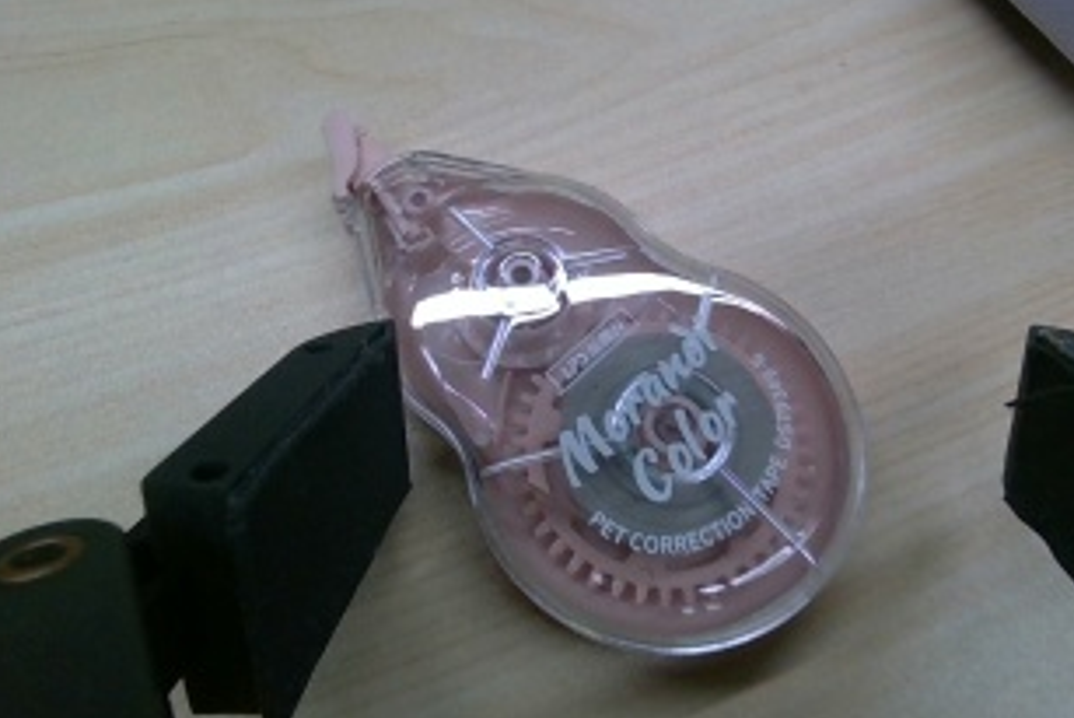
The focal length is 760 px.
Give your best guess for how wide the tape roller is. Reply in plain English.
Probably around 4.8 cm.
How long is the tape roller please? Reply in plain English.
It measures roughly 7.6 cm.
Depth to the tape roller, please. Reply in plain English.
Approximately 9.9 cm.
